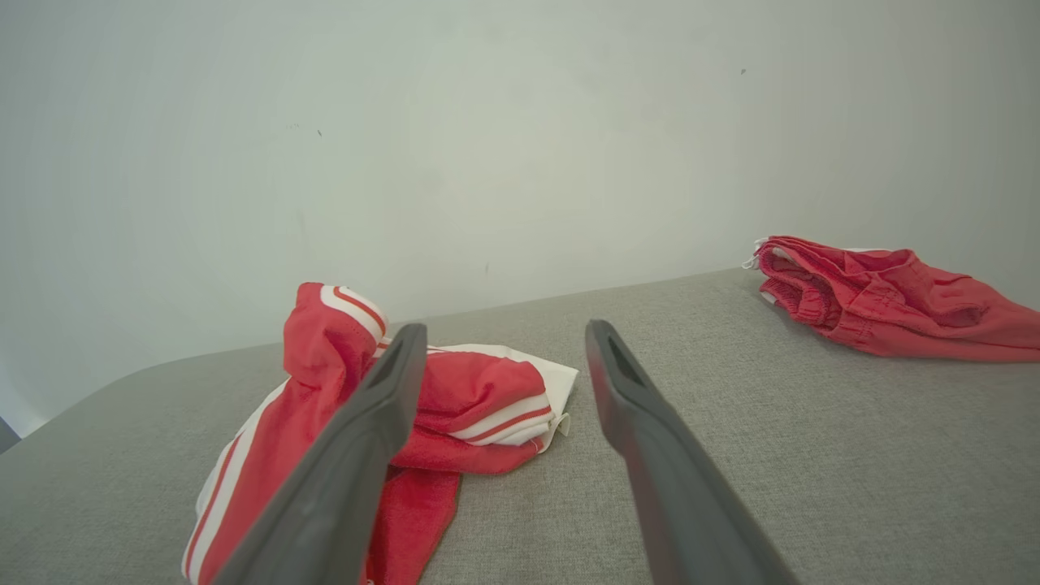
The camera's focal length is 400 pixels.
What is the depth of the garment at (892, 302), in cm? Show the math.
Actual size ~ 7.1 cm
Endpoints: (887, 355), (899, 250)
Apparent size = sqrt((899 - 887)**2 + (355 - 250)**2) = 106 px
Distance = focal length * actual size / apparent size = 400 * 7.1 / 106 = 26.8 cm
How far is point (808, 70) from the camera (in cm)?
49.4
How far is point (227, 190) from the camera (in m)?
0.62
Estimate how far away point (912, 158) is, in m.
0.52
